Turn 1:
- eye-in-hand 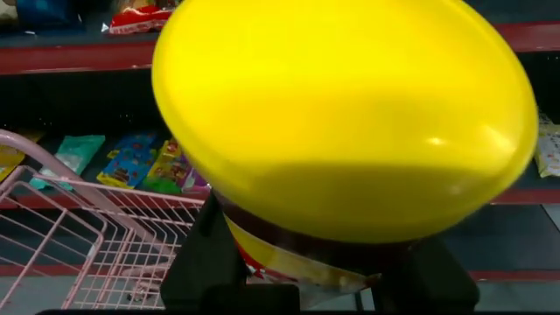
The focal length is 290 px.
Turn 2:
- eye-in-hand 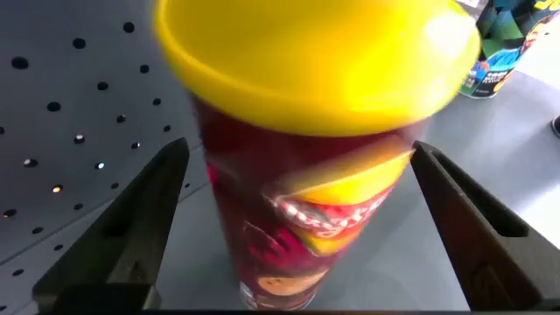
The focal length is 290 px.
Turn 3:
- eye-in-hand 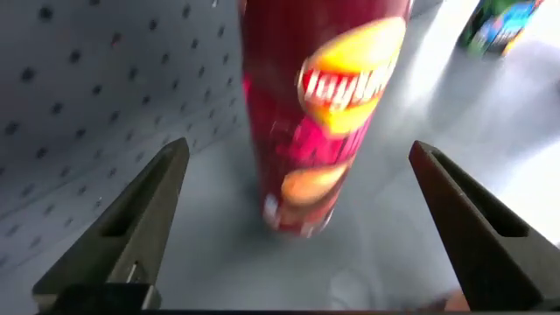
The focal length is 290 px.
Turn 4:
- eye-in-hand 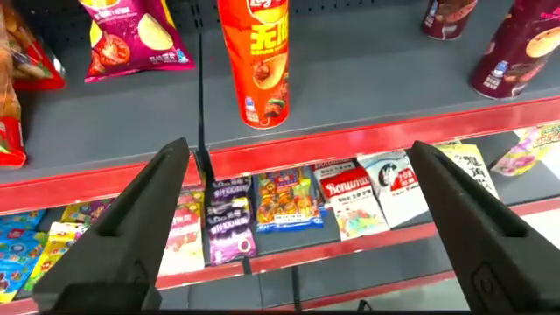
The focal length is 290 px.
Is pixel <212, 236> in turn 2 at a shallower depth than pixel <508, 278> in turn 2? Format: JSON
{"estimate": false}
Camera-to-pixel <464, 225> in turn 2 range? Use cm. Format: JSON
{"estimate_cm": 8.9}
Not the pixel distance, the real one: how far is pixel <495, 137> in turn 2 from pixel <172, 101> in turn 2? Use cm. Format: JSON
{"estimate_cm": 35.7}
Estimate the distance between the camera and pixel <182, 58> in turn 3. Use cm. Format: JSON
{"estimate_cm": 23.0}
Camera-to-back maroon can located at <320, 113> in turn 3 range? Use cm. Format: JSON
{"estimate_cm": 12.4}
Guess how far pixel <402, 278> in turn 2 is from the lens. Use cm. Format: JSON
{"estimate_cm": 22.4}
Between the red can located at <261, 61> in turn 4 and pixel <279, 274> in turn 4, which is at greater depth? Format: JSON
{"estimate": "pixel <279, 274> in turn 4"}
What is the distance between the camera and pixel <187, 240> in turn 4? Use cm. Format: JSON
{"estimate_cm": 68.2}
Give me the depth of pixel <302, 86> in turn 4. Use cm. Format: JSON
{"estimate_cm": 40.1}
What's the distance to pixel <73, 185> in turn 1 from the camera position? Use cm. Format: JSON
{"estimate_cm": 53.4}
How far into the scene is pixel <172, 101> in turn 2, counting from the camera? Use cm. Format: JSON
{"estimate_cm": 21.0}
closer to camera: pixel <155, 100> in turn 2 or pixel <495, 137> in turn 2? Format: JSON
{"estimate": "pixel <155, 100> in turn 2"}
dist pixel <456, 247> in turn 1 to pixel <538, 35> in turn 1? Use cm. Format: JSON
{"estimate_cm": 82.2}
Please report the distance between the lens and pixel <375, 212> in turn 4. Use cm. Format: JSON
{"estimate_cm": 71.1}
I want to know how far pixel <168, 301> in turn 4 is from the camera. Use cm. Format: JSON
{"estimate_cm": 98.0}
